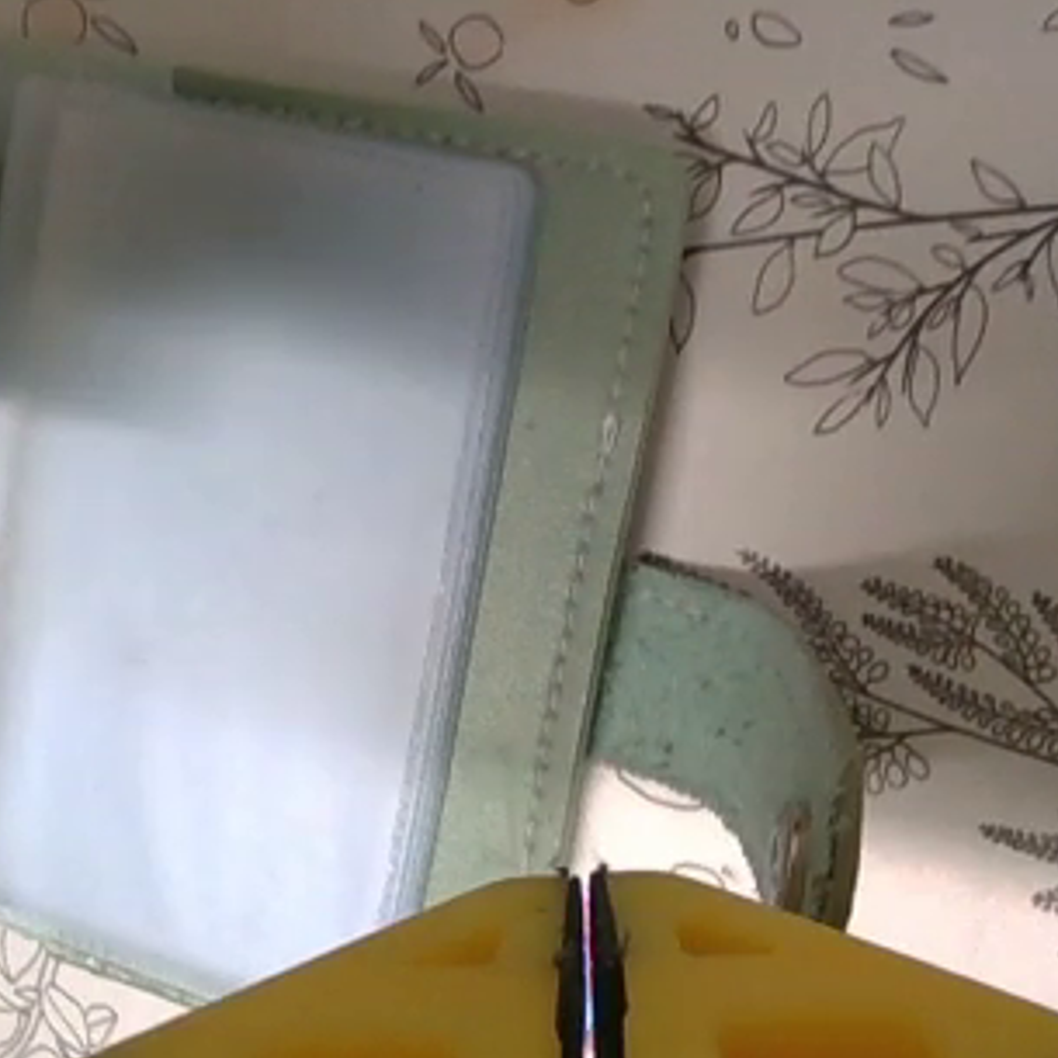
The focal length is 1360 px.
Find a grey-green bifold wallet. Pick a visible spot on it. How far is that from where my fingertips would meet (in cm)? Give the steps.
Where the fingertips would meet: at (589, 934), depth ≈ 9.3 cm
Grey-green bifold wallet: at (272, 629), depth ≈ 14.5 cm
Ahead = object depth - fingertip depth = 14.5 - 9.3 = 5.2 cm
Right of the fingertips ≈ -3.3 cm
Down from the fingertips ≈ -1.3 cm
Distance = √(ahead² + right² + down²) = √(5.2² + (-3.3)² + (-1.3)²) = 6.3 cm
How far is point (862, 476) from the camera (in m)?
0.13
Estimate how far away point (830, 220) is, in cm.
13.0
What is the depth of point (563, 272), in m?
0.14
